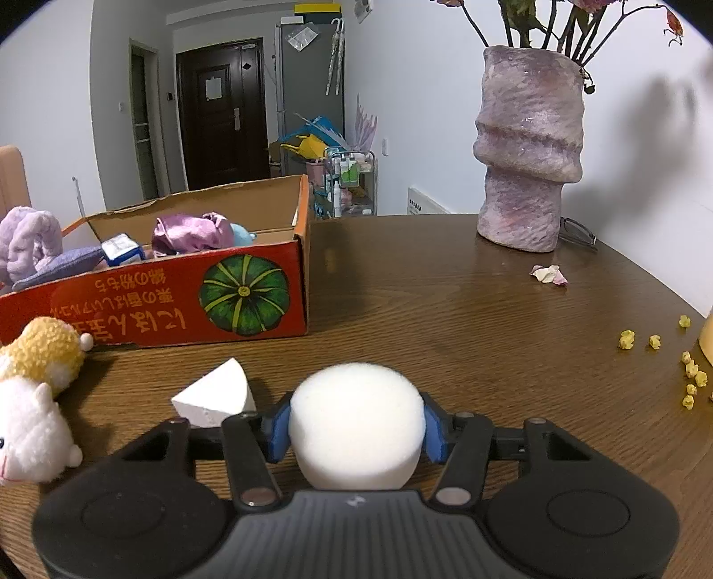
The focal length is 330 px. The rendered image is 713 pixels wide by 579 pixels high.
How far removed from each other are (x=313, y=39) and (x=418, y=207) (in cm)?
203.7

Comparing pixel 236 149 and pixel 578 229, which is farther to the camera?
pixel 236 149

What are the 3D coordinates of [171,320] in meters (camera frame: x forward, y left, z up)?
(0.198, 0.125, 0.001)

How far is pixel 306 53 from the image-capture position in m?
1.986

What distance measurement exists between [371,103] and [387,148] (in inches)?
16.68

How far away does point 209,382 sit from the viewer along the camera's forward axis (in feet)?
0.522

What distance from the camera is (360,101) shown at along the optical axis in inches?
71.39

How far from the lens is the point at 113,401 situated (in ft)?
0.547

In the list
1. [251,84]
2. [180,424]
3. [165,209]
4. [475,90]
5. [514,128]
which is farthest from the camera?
[251,84]

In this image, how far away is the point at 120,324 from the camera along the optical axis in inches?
7.58

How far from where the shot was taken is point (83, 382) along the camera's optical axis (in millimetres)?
176

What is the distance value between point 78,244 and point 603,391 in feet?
1.845

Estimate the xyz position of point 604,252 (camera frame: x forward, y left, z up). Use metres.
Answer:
(0.367, -0.351, 0.098)

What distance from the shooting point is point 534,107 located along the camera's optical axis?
246 mm

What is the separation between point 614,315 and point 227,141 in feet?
15.068

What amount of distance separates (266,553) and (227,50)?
4808 millimetres

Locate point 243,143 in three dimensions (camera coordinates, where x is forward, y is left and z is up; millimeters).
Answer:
(3744, 1510, 2355)

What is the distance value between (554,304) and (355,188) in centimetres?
169.5

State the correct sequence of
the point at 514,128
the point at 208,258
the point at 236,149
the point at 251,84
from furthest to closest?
the point at 236,149, the point at 251,84, the point at 514,128, the point at 208,258

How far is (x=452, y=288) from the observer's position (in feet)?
0.910

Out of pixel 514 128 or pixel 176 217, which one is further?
pixel 514 128

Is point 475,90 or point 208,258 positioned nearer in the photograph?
point 208,258

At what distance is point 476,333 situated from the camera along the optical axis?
22.5 centimetres
